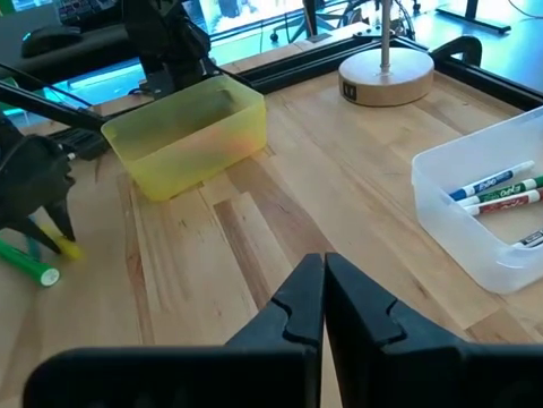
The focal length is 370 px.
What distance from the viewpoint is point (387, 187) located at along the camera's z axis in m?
0.39

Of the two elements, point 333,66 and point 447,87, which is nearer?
point 447,87

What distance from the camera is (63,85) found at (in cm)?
83.2

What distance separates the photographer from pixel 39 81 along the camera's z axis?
29.95 inches

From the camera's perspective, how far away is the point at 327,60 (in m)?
0.64

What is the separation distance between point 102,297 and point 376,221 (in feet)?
0.90

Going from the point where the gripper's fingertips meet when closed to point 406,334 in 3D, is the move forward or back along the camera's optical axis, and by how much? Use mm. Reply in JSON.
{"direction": "back", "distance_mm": 50}

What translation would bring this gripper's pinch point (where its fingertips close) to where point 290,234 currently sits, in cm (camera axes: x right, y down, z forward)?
(0.3, 1.2, 26.1)

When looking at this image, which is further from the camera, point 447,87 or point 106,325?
point 447,87

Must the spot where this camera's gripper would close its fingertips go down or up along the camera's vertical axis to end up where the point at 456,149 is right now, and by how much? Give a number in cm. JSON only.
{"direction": "up", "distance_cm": 6.9}

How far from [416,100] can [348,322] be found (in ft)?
1.68

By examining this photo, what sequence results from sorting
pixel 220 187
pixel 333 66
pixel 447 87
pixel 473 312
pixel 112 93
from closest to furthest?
1. pixel 473 312
2. pixel 220 187
3. pixel 447 87
4. pixel 333 66
5. pixel 112 93

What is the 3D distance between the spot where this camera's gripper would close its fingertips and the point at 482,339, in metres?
0.22

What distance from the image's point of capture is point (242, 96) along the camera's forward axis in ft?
1.63

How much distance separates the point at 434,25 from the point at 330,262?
12.064 feet

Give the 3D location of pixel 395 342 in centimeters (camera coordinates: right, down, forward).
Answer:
(1.9, 2.2, 5.6)

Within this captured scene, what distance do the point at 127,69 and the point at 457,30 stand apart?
118.88 inches

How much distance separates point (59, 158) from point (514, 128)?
418 millimetres

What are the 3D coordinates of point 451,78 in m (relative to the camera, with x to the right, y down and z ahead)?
(0.277, -0.192, 0.542)

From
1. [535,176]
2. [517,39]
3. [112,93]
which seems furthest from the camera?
[517,39]

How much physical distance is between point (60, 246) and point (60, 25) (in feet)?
2.15

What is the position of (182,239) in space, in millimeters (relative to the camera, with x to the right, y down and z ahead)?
(-94, 38, 393)

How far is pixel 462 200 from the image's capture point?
344mm

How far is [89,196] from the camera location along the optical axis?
1.591 ft

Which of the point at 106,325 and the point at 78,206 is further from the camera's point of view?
the point at 78,206

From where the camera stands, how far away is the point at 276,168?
17.98 inches

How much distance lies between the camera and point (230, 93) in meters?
0.53
